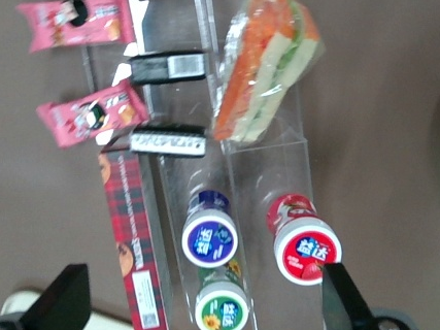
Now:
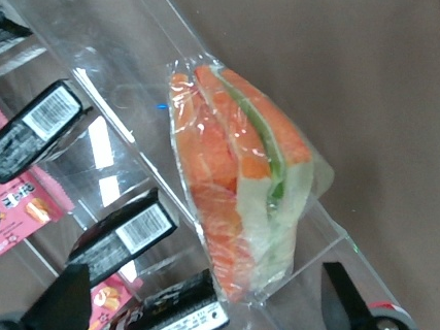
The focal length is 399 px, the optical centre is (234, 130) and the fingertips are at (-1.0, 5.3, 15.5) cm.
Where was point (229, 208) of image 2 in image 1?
[259, 52]
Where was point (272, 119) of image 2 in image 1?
[306, 17]
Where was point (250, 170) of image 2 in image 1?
[284, 30]
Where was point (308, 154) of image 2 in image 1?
[318, 37]
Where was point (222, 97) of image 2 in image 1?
[282, 0]
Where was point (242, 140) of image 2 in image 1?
[286, 16]
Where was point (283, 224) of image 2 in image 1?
[279, 85]
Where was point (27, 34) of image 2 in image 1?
out of view
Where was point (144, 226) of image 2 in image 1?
[187, 64]
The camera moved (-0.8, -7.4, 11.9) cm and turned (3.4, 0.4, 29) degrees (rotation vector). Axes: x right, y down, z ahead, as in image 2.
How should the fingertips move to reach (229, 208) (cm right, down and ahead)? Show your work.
Match in image 1: (259, 52)
Lens distortion: small
Corrected for the turn = (259, 52) rotated by (-3.4, -0.4, -29) degrees = (221, 74)
Shift in y = 74 - 208 = -134 px
Pixels from centre = 74 - 130 = -56 px
Depth = (focal length * move down - pixels from centre * move ahead) / shift = (399 * (-7.4) - (-56) * 11.9) / (-134) = (-2952.6 - (-666.4)) / (-134) = -2286.2 / (-134) = 17.1 cm
Right of the camera = (x - centre x) * depth / focal length = (229 - 234) * 17.1 / 399 = -0.2 cm
Down from the camera = (y - centre y) * depth / focal length = (208 - 130) * 17.1 / 399 = 3.3 cm
Offset = (right, down, depth) - fingertips = (-0.2, 3.3, 17.1) - (-1.0, 5.3, 15.5) = (0.8, -2.0, 1.6) cm
Would the fingertips close on that exact spot? no
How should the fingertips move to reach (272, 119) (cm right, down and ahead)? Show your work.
Match in image 1: (306, 17)
Lens distortion: small
Corrected for the turn = (306, 17) rotated by (-3.4, -0.4, -29) degrees = (245, 22)
Shift in y = 22 - 119 = -97 px
Pixels from centre = 22 - 130 = -108 px
Depth = (focal length * move down - pixels from centre * move ahead) / shift = (399 * (-7.4) - (-108) * 11.9) / (-97) = (-2952.6 - (-1285.2)) / (-97) = -1667.4 / (-97) = 17.2 cm
Right of the camera = (x - centre x) * depth / focal length = (272 - 234) * 17.2 / 399 = 1.6 cm
Down from the camera = (y - centre y) * depth / focal length = (119 - 130) * 17.2 / 399 = -0.5 cm
Offset = (right, down, depth) - fingertips = (1.6, -0.5, 17.2) - (-1.0, 5.3, 15.5) = (2.6, -5.8, 1.7) cm
Would the fingertips close on that exact spot? no
